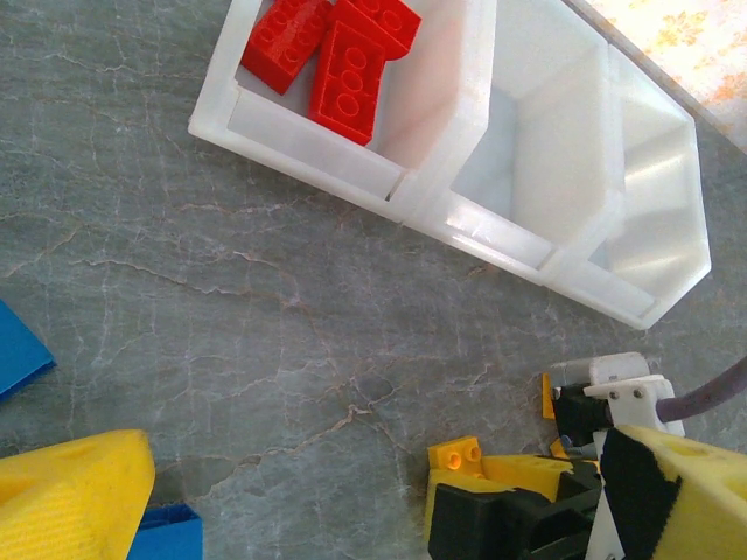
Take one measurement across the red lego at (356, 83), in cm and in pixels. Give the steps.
Physical size ≈ 3.5 cm
Edge pixels: (315, 77), (379, 87)
Size in the image = √((379 - 315)² + (87 - 77)²) = 65 px
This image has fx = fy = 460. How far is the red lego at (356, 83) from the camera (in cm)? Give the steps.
Depth = focal length × physical size / size in the image = 460 × 3.5 / 65 = 24.8 cm
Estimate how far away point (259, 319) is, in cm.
23.3
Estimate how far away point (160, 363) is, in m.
0.204
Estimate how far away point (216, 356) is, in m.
0.218
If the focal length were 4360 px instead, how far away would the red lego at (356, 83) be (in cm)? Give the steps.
Depth = focal length × physical size / size in the image = 4360 × 3.5 / 65 = 234.8 cm
